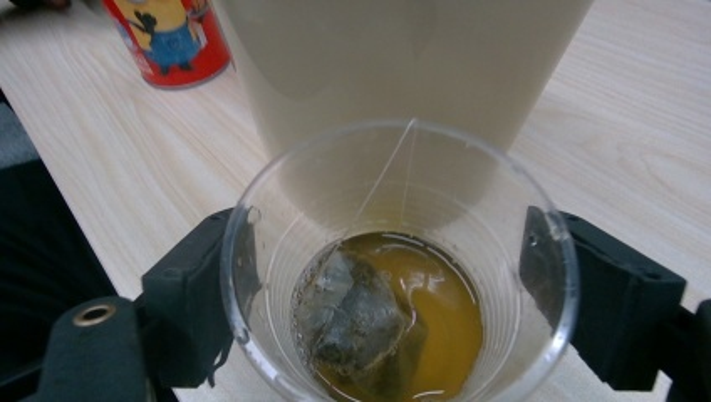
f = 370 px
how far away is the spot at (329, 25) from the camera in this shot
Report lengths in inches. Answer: I'd estimate 3.8in.
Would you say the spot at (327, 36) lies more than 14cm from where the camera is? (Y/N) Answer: N
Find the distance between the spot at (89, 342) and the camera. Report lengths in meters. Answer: Depth: 0.053m.
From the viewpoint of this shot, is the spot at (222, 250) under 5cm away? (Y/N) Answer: N
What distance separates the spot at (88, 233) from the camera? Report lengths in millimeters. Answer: That's 192mm.
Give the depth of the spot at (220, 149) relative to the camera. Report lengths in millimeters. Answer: Close to 227mm.
